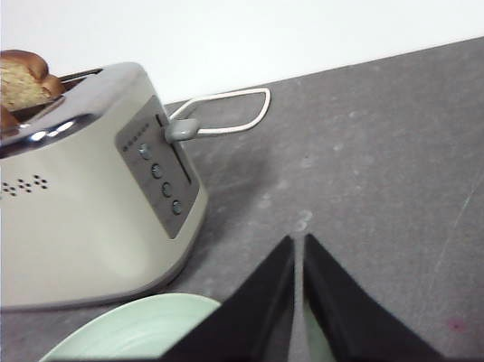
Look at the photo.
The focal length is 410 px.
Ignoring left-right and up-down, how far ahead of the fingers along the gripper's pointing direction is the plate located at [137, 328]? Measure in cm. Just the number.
15.7
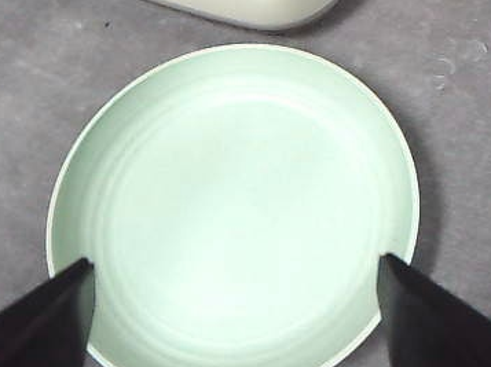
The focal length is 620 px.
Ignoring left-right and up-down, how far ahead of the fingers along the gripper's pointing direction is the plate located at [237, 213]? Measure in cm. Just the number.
20.4
